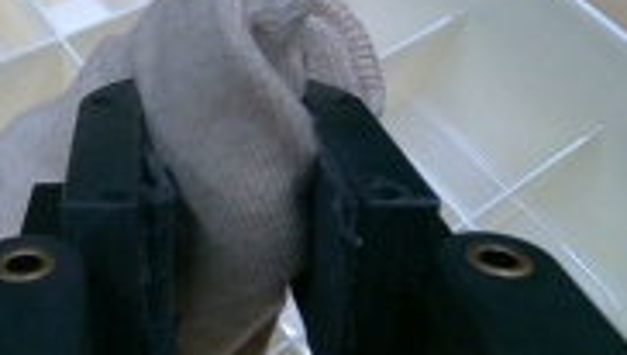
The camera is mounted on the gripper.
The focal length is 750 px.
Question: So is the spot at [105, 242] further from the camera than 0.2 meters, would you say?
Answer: No.

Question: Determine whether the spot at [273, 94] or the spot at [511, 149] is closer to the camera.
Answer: The spot at [273, 94].

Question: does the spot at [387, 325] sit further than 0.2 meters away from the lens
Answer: No.

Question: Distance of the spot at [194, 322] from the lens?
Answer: About 0.092 meters.

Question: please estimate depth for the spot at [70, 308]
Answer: About 0.059 meters.

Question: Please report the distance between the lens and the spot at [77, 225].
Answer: About 0.068 meters.

